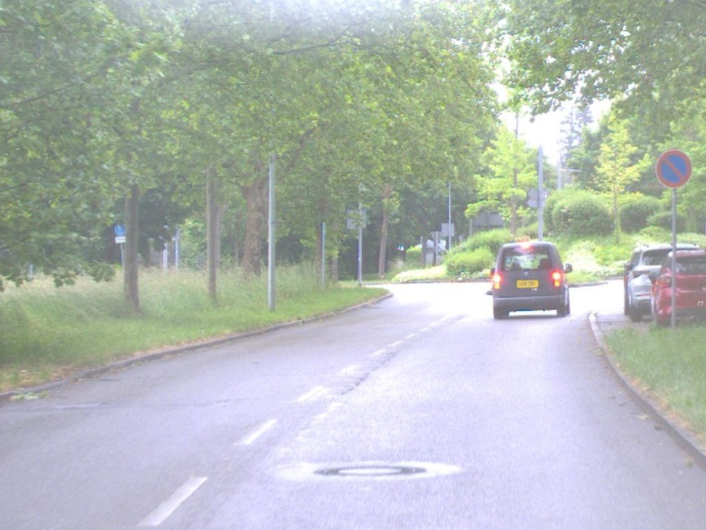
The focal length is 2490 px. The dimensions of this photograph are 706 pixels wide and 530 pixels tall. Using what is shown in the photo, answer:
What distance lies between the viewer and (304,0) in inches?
2039

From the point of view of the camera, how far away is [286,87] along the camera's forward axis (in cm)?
5088

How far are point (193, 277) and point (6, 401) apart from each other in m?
38.9

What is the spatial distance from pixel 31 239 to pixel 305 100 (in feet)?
62.7

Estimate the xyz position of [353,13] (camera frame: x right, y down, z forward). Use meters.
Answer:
(0.01, -5.13, 51.37)

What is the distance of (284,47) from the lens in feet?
165

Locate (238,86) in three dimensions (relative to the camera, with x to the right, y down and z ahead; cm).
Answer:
(-235, -365, 5164)

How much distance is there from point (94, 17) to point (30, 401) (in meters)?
7.62

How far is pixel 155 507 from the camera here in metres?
15.2

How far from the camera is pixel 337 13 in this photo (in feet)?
168

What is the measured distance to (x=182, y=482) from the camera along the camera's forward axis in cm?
1697

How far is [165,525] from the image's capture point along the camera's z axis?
14054 millimetres

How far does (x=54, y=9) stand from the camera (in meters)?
31.9

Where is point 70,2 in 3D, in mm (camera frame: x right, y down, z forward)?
(-3617, -3341, 32227)

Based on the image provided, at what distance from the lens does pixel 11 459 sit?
18913mm
